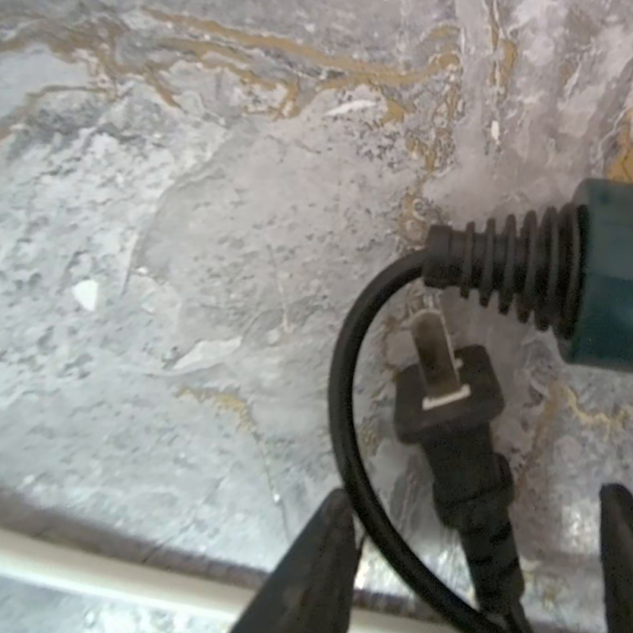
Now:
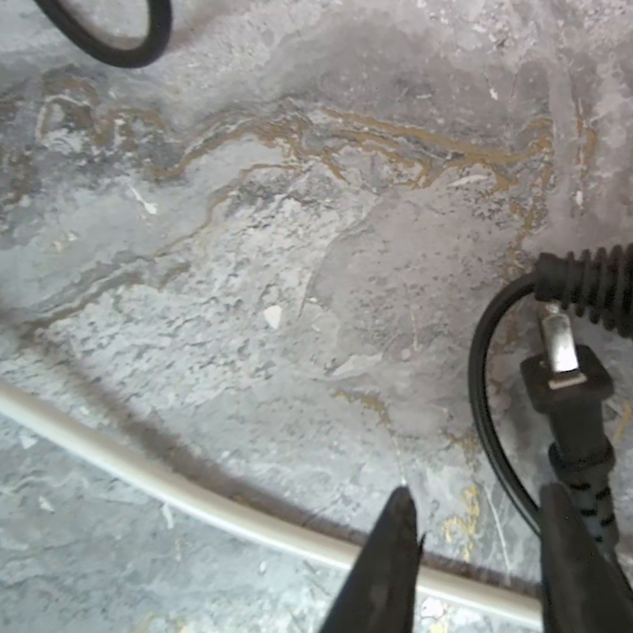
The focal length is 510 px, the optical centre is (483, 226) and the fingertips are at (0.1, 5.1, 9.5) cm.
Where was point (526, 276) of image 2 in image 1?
[417, 250]
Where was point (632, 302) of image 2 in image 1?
[549, 285]
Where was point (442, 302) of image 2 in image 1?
[320, 268]
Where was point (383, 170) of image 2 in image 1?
[233, 94]
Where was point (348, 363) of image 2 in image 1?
[195, 352]
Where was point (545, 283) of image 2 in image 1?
[437, 264]
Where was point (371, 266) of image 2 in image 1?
[222, 224]
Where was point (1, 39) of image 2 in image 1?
out of view
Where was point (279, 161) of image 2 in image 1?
[84, 81]
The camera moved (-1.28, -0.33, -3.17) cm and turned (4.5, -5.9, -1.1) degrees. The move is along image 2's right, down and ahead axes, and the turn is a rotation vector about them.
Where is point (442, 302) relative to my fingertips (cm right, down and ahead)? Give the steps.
Match in image 1: (320, 268)
Lens distortion: small
Corrected for the turn = (320, 268) rotated by (-4.5, 5.9, 1.1) degrees = (374, 304)
Parallax in x = 374 - 442 = -68 px
Pixels from centre = 374 - 483 = -109 px
Depth = (focal length × move right - pixels from centre × move ahead) / parallax = (510 × (-1.28) - (-109) × (-3.17)) / (-68) = (-652.8 - 345.53) / (-68) = -998.33 / (-68) = 14.7 cm
Right of the camera ≈ -1.2 cm
Down from the camera ≈ 2.0 cm
From the fingertips = (right, down, depth) - fingertips = (-1.2, 2.0, 14.7) - (0.1, 5.1, 9.5) = (-1.3, -3.1, 5.2) cm
Between the fingers? no
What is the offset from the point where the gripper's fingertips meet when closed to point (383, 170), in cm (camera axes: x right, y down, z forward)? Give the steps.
Match in image 1: (233, 94)
Lens distortion: small
Corrected for the turn = (233, 94) rotated by (-4.5, 5.9, 1.1) degrees = (301, 137)
Parallax in x = 301 - 383 = -82 px
Pixels from centre = 301 - 483 = -182 px
Depth = (focal length × move right - pixels from centre × move ahead) / parallax = (510 × (-1.28) - (-182) × (-3.17)) / (-82) = (-652.8 - 576.94) / (-82) = -1229.74 / (-82) = 15.0 cm
Right of the camera ≈ -2.9 cm
Down from the camera ≈ -1.5 cm
From the fingertips = (right, down, depth) - fingertips = (-2.9, -1.5, 15.0) - (0.1, 5.1, 9.5) = (-3.0, -6.6, 5.5) cm
Between the fingers? no
